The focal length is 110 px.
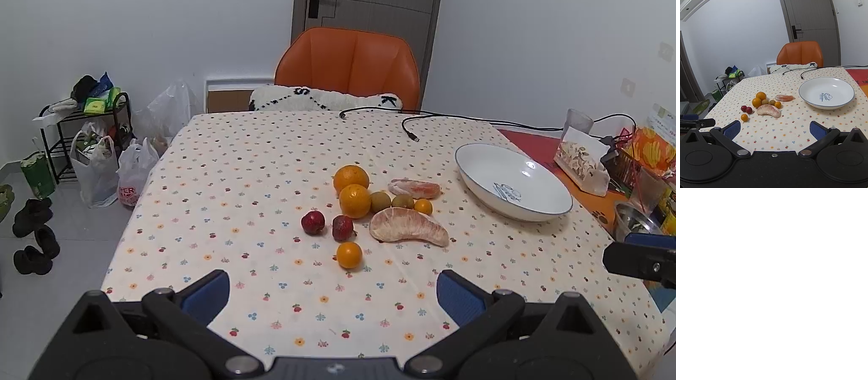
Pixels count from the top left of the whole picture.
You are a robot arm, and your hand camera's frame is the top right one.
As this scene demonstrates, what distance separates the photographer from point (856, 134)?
6.6 cm

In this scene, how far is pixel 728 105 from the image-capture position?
1.597 feet

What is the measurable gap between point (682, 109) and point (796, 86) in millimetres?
1622

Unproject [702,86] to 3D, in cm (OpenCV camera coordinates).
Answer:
(-195.7, -21.4, 247.2)

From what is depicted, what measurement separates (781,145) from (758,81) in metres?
0.477

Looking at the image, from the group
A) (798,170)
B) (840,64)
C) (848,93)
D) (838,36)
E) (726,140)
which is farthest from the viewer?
(840,64)

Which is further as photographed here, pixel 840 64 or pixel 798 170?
pixel 840 64

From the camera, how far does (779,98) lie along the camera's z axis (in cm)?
41.9

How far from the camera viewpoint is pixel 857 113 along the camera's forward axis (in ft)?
0.862

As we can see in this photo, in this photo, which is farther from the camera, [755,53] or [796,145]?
[755,53]

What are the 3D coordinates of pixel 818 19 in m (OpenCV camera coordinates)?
(0.727, -1.228, 1.364)

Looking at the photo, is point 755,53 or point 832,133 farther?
point 755,53

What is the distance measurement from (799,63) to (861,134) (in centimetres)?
105.5

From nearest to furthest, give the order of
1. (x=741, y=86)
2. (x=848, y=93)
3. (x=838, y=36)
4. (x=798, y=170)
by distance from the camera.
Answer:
(x=798, y=170)
(x=848, y=93)
(x=741, y=86)
(x=838, y=36)

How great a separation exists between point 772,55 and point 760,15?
78.9 centimetres

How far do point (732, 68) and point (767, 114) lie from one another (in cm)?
192.3

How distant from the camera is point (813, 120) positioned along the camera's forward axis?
11.78 inches

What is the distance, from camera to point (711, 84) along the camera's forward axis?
2.474 meters

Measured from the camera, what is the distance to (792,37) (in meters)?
1.629

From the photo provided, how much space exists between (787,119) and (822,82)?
0.759 feet

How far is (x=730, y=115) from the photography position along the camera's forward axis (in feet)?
1.351

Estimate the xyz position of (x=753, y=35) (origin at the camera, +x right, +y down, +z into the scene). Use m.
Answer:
(-0.378, -1.063, 1.719)

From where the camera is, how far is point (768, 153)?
5.7 centimetres
